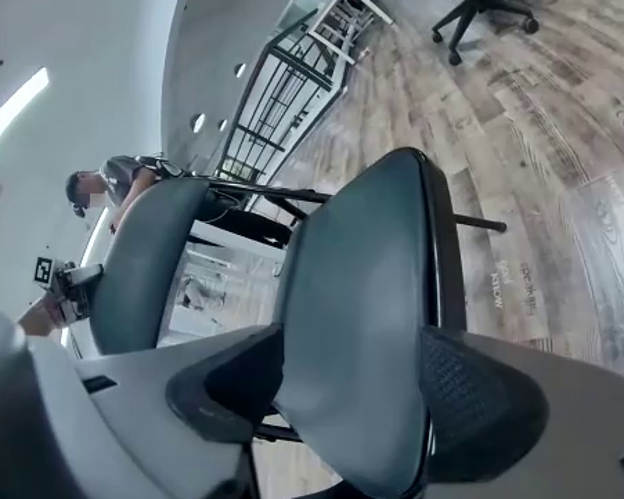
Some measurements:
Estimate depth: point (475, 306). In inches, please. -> 16.5 inches
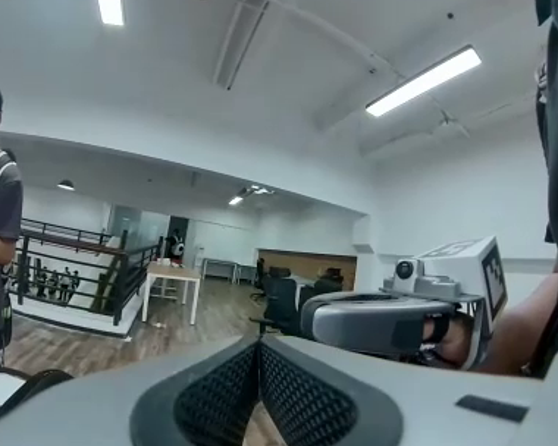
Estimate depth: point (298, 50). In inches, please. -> 83.4 inches
